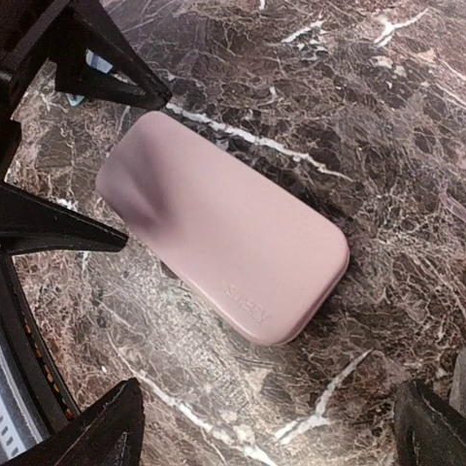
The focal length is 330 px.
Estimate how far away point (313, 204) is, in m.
0.191
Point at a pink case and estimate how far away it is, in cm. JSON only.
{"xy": [258, 252], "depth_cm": 15.5}
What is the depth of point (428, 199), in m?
0.176
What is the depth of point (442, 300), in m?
0.160
